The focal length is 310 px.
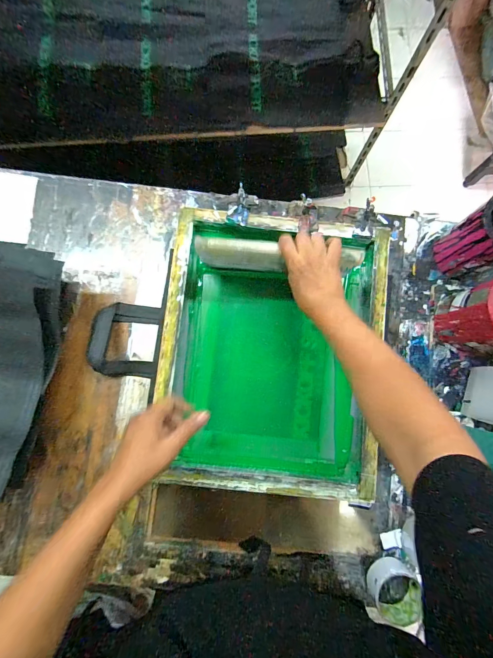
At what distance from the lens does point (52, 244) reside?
0.651 m

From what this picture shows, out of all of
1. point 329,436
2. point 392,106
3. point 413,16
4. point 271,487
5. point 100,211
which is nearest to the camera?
point 271,487

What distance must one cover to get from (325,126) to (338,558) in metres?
1.388

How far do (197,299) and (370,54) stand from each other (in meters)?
1.153

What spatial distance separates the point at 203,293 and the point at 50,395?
0.340 m

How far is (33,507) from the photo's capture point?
1.852ft

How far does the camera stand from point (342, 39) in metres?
1.089

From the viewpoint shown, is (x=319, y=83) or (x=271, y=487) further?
(x=319, y=83)

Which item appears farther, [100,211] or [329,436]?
[100,211]

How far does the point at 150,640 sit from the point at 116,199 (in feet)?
2.625

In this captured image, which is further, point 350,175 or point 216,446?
point 350,175

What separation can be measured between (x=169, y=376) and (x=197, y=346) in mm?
80

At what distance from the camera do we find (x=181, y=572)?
1.775 feet

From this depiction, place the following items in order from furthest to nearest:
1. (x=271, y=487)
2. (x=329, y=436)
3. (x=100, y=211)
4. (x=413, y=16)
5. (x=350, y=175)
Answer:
(x=413, y=16) > (x=350, y=175) > (x=100, y=211) > (x=329, y=436) > (x=271, y=487)

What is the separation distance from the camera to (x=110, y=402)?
59.1 cm

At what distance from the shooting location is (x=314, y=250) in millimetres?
475

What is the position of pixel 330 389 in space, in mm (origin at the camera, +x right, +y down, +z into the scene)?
(167, 119, 590)

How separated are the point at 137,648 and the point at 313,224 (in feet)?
2.557

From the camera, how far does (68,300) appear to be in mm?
610

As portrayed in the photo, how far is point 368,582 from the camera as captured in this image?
1.694 ft

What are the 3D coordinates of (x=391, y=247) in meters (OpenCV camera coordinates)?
(0.301, -0.167, 0.619)

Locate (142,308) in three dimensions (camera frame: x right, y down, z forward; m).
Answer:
(-0.202, -0.040, 0.616)

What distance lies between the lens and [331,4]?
40.65 inches
